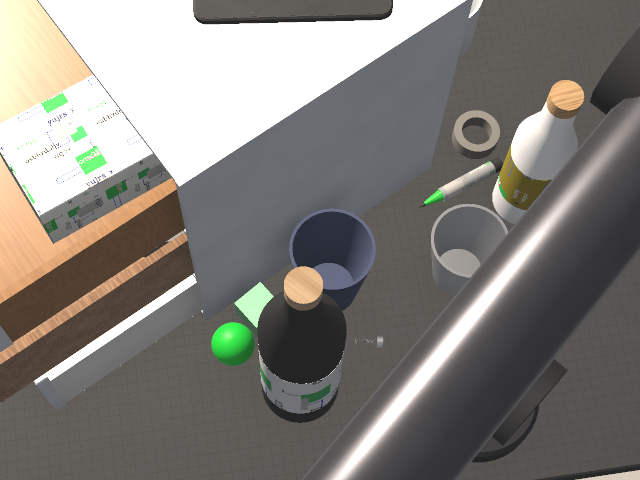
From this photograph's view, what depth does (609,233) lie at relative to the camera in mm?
715

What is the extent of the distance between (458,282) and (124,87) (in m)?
0.405

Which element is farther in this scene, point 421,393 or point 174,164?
point 174,164

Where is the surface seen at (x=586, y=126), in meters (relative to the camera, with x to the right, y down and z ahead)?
(0.288, -0.123, 1.321)

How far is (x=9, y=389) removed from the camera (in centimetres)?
106.6

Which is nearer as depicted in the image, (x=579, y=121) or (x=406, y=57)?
(x=406, y=57)

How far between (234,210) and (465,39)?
1.351 ft

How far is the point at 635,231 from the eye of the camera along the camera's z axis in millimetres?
723

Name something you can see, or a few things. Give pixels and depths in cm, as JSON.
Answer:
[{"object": "bottle", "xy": [538, 151], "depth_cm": 113.5}]

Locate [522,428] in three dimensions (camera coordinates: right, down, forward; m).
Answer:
(0.193, 0.179, 1.163)

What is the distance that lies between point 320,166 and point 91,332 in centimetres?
25.0

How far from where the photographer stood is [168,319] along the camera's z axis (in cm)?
118.7

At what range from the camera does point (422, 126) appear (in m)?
1.171

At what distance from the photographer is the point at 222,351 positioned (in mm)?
1182

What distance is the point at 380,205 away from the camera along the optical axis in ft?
4.205

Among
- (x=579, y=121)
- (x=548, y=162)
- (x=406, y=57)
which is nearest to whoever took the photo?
(x=406, y=57)

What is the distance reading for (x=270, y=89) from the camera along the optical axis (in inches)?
37.48

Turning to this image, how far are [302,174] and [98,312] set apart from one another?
213 millimetres
